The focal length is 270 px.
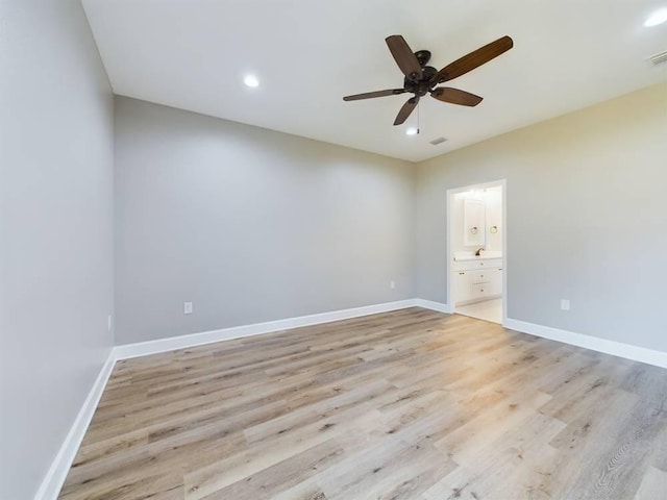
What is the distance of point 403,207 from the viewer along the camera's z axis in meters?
4.97

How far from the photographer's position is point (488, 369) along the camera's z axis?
251 cm

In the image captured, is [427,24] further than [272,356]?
No

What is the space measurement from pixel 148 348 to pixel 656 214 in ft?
17.3

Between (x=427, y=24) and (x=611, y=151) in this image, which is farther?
(x=611, y=151)

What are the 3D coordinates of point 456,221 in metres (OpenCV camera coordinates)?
(2.26, -0.52, 4.96)

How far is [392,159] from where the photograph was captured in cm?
482

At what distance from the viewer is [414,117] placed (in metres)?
3.24

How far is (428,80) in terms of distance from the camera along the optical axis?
2.11 m

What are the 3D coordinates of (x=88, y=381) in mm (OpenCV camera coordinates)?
(-1663, 893, 1839)

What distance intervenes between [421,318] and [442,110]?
290cm

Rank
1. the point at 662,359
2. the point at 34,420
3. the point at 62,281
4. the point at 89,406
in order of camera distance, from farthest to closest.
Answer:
the point at 662,359 > the point at 89,406 > the point at 62,281 > the point at 34,420

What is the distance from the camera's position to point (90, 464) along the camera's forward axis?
144 cm

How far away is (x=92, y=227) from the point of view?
6.47ft

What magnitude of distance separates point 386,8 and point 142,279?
323 cm

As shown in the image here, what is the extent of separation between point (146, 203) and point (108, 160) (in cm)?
50

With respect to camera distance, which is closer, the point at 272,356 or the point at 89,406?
the point at 89,406

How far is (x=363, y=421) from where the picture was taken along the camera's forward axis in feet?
5.83

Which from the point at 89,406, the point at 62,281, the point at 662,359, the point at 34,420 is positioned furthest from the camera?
the point at 662,359

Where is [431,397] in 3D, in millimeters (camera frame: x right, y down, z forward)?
(745, 1116, 2053)

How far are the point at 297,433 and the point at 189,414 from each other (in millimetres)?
809

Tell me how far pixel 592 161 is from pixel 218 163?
4251mm

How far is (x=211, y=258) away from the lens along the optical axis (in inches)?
127
